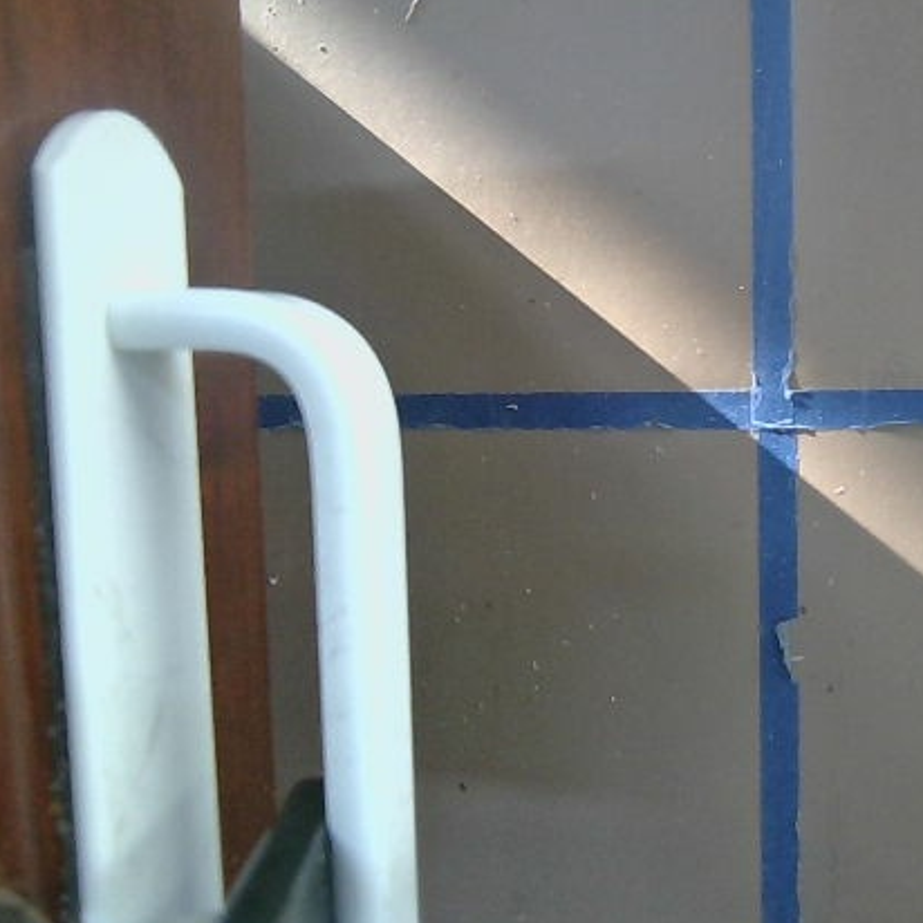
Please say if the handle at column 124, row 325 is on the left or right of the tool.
left
